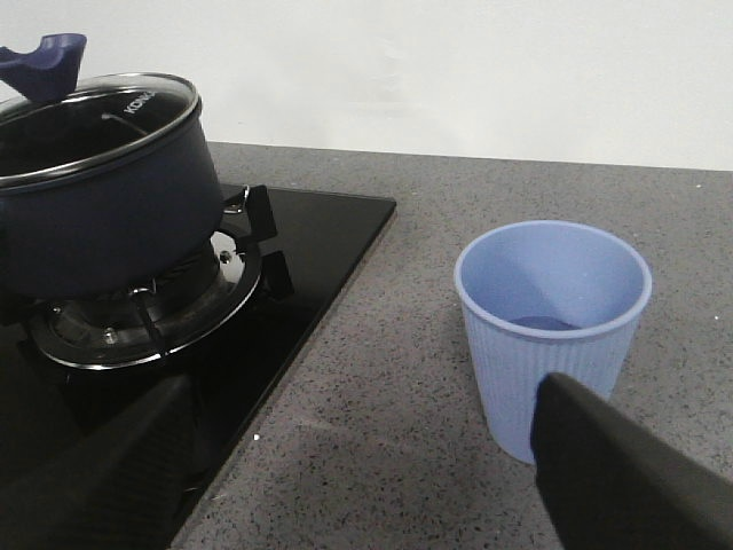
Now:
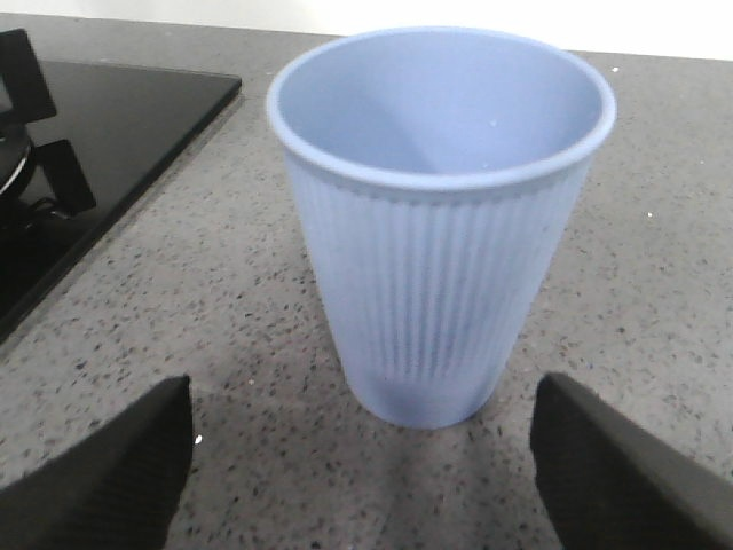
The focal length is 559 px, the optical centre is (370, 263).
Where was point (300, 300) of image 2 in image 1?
[453, 374]
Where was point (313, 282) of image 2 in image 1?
[462, 363]
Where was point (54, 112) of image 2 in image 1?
[275, 235]
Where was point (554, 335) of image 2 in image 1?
[635, 408]
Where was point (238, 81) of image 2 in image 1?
[394, 203]
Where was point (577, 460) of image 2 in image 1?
on the gripper
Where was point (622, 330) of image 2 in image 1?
[686, 407]
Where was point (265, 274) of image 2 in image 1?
[428, 354]
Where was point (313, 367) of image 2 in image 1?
[466, 421]
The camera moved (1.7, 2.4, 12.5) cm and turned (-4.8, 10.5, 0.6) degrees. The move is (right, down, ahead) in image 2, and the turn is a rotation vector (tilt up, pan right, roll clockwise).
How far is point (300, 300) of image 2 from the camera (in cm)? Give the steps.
Match in image 1: (453, 374)
Lens distortion: small
Without the rotation = (453, 374) rotated by (4.8, -10.5, -0.6) degrees = (350, 325)
Disparity in x = 350 - 300 = 50 px
Pixels from centre = 350 - 370 = -20 px
Depth = (focal length · move right - pixels from centre · move ahead) / disparity = (559 · 1.7 - (-20) · 12.5) / 50 = (950.3 - (-250)) / 50 = 1200.3 / 50 = 24.0 cm
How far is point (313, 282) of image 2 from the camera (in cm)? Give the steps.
Match in image 1: (462, 363)
Lens distortion: small
Without the rotation = (462, 363) rotated by (4.8, -10.5, -0.6) degrees = (359, 314)
Disparity in x = 359 - 313 = 46 px
Pixels from centre = 359 - 370 = -11 px
Depth = (focal length · move right - pixels from centre · move ahead) / disparity = (559 · 1.7 - (-11) · 12.5) / 46 = (950.3 - (-137.5)) / 46 = 1087.8 / 46 = 23.6 cm
